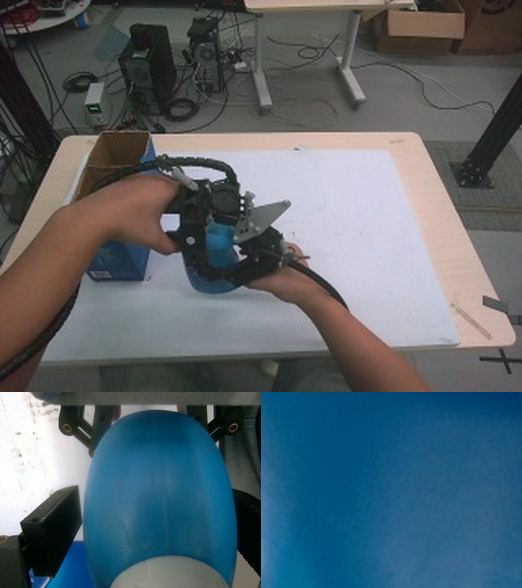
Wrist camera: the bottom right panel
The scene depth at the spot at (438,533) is 0.050 m.
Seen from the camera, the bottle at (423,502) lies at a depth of 0.048 m.
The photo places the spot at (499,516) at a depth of 0.049 m.
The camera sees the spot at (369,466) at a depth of 0.046 m.
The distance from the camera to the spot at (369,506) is 0.048 m.
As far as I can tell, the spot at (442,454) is 0.045 m from the camera.
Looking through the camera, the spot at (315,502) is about 0.050 m away.
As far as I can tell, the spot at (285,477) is 0.049 m from the camera.
